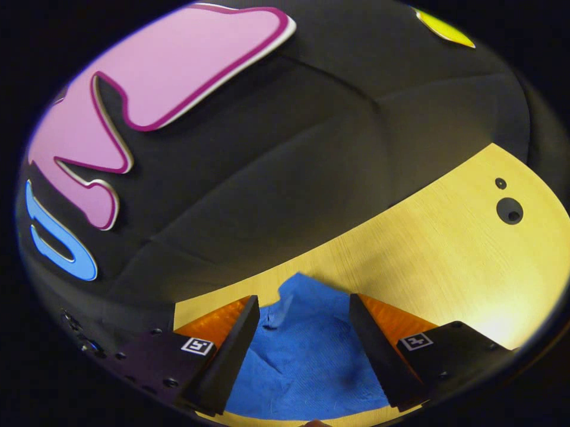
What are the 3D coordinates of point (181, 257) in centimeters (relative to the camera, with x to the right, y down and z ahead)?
(-18.6, 8.6, 29.5)

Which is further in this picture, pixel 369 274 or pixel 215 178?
pixel 369 274

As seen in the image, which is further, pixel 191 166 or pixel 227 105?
pixel 191 166

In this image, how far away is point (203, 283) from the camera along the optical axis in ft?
1.30

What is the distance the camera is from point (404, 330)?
0.225ft

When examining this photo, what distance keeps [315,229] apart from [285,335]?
0.21 metres

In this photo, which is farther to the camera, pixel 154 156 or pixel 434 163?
pixel 434 163

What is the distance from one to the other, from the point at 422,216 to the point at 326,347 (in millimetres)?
270

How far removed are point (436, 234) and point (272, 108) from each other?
282 mm

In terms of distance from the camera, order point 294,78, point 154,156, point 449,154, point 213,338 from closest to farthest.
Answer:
point 213,338 → point 294,78 → point 154,156 → point 449,154

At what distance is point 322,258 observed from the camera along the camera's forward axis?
0.32m

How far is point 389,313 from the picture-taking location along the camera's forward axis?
9.1cm

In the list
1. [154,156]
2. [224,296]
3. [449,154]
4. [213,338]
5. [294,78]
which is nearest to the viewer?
[213,338]

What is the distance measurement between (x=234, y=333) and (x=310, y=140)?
188mm

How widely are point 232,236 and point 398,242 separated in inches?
9.92

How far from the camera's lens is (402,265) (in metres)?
0.22

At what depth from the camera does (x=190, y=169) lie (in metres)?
0.17

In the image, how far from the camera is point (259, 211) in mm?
241

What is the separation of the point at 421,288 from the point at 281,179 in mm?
241

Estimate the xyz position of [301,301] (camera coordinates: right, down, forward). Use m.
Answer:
(0.026, 0.163, 0.278)

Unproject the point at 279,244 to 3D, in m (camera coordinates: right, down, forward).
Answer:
(-0.009, 0.057, 0.310)

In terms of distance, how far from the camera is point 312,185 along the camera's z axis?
0.22m

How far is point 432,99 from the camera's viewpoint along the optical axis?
0.13 meters
